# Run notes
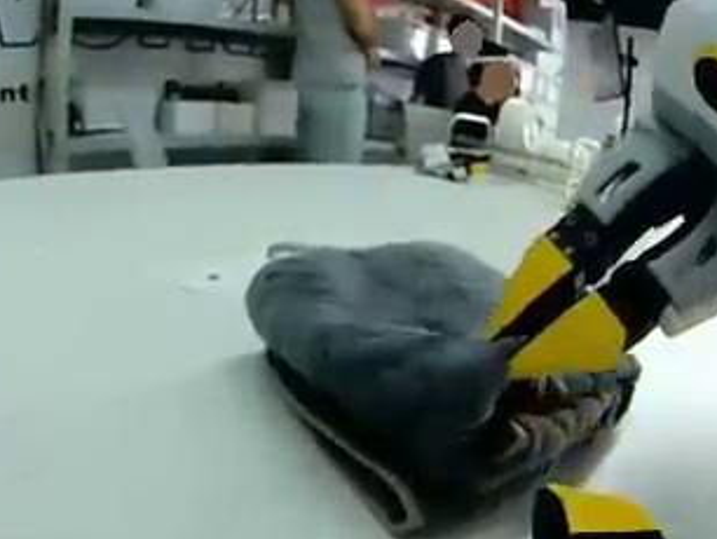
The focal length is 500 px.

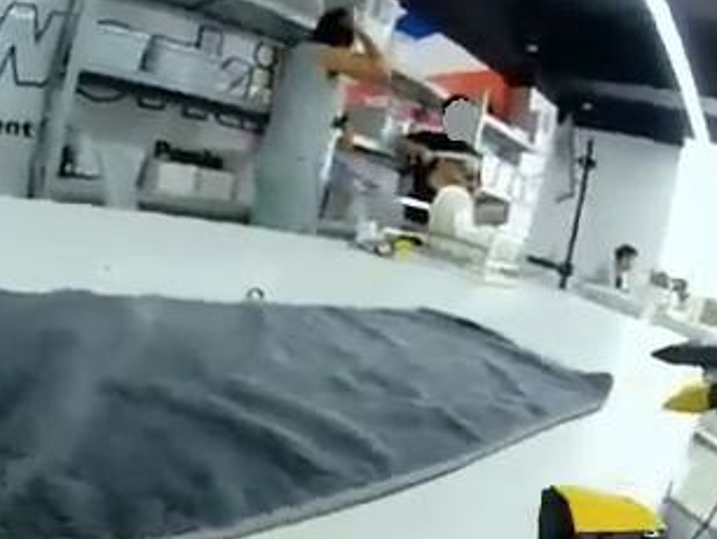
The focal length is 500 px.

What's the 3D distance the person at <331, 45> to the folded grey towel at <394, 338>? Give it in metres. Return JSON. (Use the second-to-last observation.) {"answer_m": 1.98}
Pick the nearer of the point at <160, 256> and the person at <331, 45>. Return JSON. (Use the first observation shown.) {"answer": "point at <160, 256>"}
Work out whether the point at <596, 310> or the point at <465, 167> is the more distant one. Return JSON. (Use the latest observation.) {"answer": "point at <465, 167>"}
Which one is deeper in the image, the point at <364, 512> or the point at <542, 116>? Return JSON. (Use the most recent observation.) {"answer": "point at <542, 116>"}
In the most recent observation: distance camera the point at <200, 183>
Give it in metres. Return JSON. {"answer_m": 2.65}
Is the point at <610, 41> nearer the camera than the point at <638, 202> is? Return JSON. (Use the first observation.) {"answer": false}
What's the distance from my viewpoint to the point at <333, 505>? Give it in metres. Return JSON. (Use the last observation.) {"answer_m": 0.24}
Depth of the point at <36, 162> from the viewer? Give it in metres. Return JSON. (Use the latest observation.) {"answer_m": 2.20}
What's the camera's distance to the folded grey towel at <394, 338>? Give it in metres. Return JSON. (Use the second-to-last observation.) {"answer_m": 0.21}
